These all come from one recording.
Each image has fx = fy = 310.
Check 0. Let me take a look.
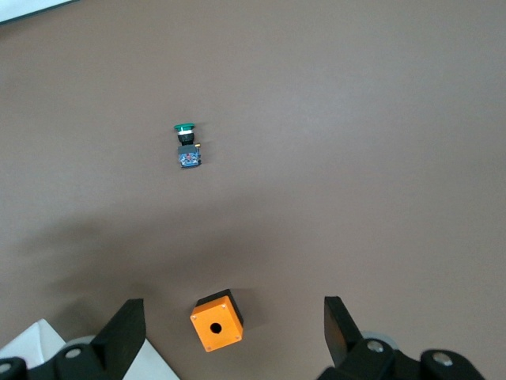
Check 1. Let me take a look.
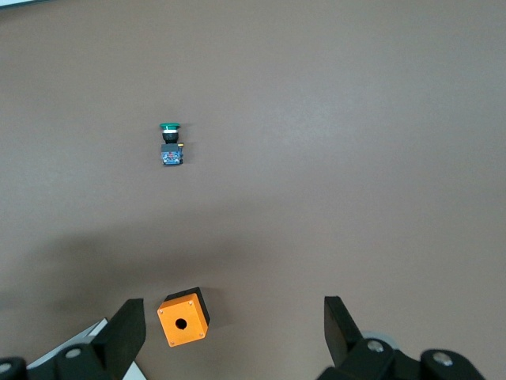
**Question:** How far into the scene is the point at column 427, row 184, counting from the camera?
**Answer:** Around 59.5 centimetres.

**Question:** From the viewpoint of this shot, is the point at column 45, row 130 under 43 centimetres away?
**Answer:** No.

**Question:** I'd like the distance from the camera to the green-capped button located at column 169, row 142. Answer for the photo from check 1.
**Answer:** Around 57.9 centimetres.

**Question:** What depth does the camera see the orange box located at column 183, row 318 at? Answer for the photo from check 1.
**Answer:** Around 57.2 centimetres.

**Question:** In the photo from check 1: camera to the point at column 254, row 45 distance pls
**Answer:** Around 57.4 centimetres.

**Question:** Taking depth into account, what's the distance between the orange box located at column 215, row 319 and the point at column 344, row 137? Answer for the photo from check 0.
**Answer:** Around 41.0 centimetres.

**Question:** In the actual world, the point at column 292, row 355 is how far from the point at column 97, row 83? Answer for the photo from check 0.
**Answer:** Around 66.4 centimetres.

